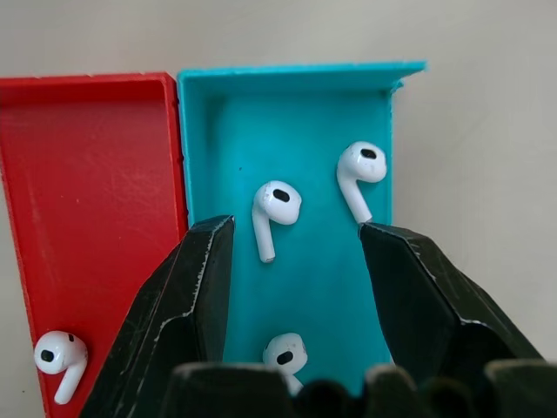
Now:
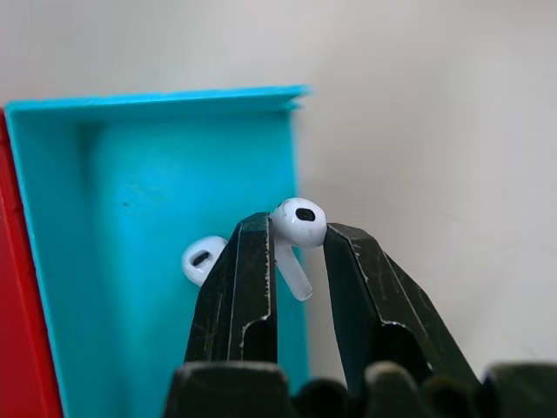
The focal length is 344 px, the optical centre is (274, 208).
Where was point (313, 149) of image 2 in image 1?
[407, 127]
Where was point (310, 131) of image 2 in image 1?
[405, 110]
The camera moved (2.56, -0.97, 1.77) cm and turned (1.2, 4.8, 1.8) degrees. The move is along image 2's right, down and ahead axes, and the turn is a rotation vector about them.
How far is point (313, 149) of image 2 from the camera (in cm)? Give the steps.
Same point in image 1: (407, 127)
Lens distortion: small
With the camera's turn undone = (407, 127) rotated by (-1.2, -4.8, -1.8) degrees = (372, 133)
Shift in x = 372 - 313 = 59 px
Pixels from centre = 372 - 274 = 98 px
Depth = (focal length * move right - pixels from centre * move ahead) / shift = (344 * 2.56 - 98 * 1.77) / 59 = (880.64 - 173.46) / 59 = 707.18 / 59 = 12.0 cm
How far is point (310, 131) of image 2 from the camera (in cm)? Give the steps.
Same point in image 1: (405, 110)
Lens distortion: small
With the camera's turn undone = (405, 110) rotated by (-1.2, -4.8, -1.8) degrees = (369, 117)
Shift in x = 369 - 310 = 59 px
Pixels from centre = 369 - 274 = 95 px
Depth = (focal length * move right - pixels from centre * move ahead) / shift = (344 * 2.56 - 95 * 1.77) / 59 = (880.64 - 168.15) / 59 = 712.49 / 59 = 12.1 cm
